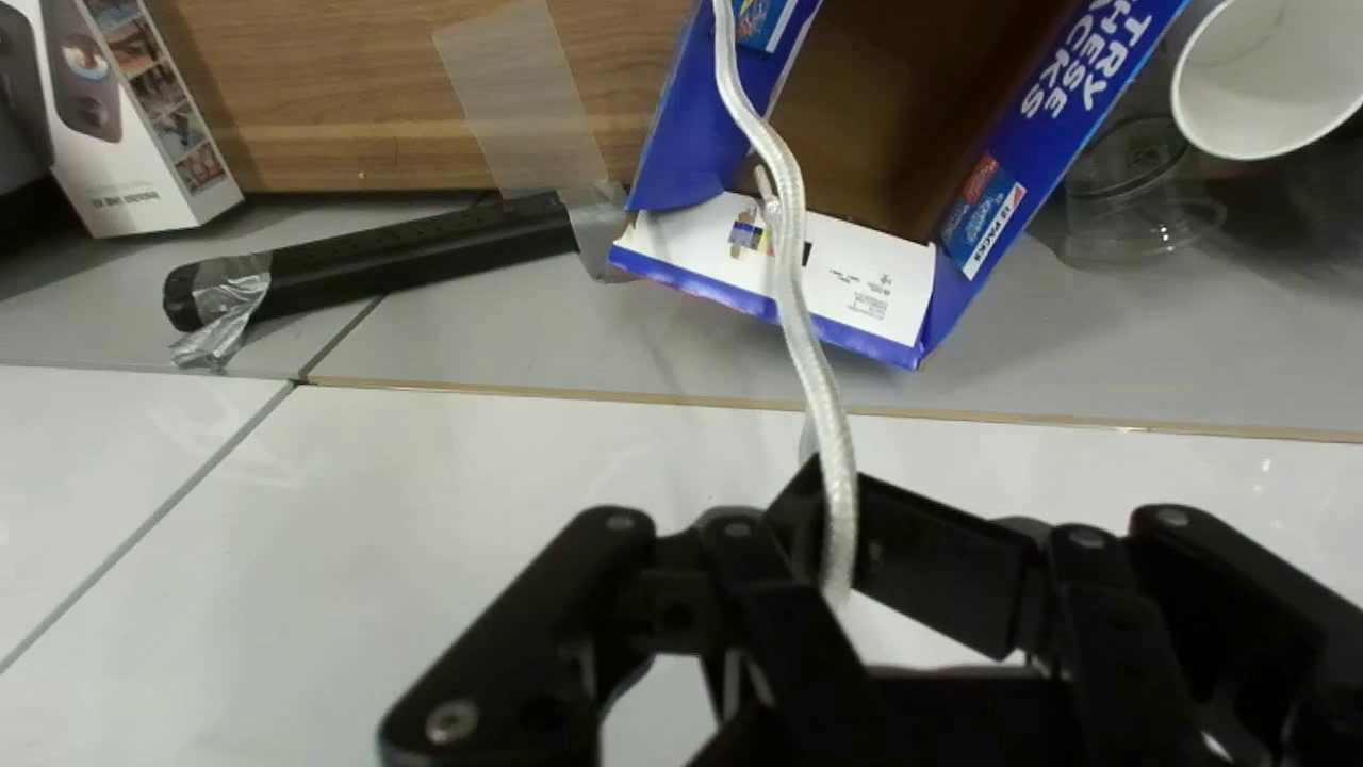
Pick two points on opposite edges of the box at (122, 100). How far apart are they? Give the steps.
Physical size ≈ 13.2 cm
Endpoints: (31, 147), (178, 72)
Apparent size = √((178 - 31)² + (147 - 72)²) = 165 px
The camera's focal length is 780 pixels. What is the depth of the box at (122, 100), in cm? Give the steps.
Depth = focal length × physical size / apparent size = 780 × 13.2 / 165 = 62.4 cm
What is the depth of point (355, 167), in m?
0.641
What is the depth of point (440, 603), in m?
0.317
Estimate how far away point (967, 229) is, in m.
0.376
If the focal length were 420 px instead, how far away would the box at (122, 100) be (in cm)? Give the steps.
Depth = focal length × physical size / apparent size = 420 × 13.2 / 165 = 33.6 cm
